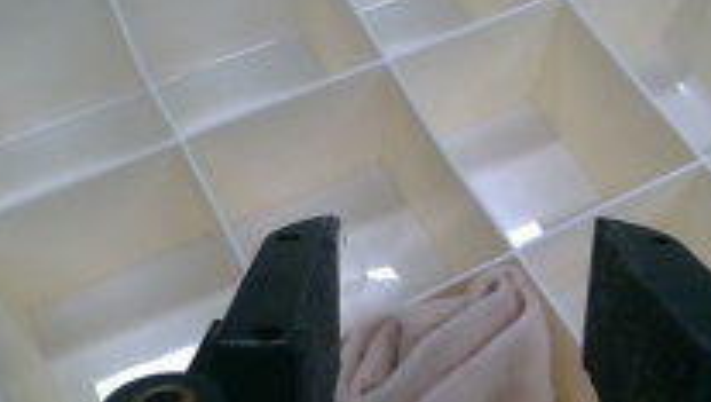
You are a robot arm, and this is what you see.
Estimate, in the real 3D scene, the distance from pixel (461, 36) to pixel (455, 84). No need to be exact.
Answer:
around 2 cm
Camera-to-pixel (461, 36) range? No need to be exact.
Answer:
around 21 cm
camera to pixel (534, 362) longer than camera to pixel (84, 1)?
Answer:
no
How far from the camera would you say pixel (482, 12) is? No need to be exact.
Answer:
around 26 cm
